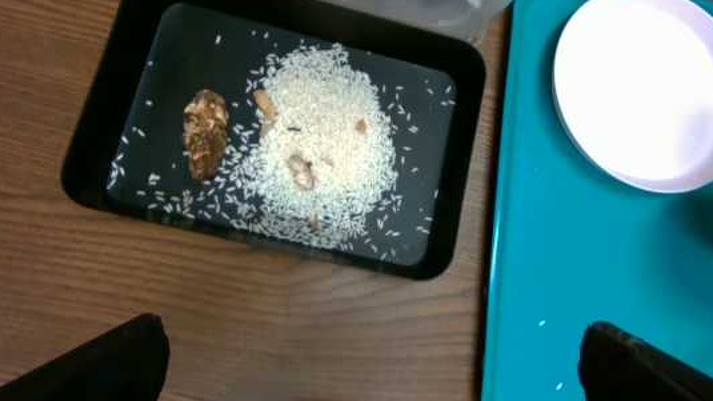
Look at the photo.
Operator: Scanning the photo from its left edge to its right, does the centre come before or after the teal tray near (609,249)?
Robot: before
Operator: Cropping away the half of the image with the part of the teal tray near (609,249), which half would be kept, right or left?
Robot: left
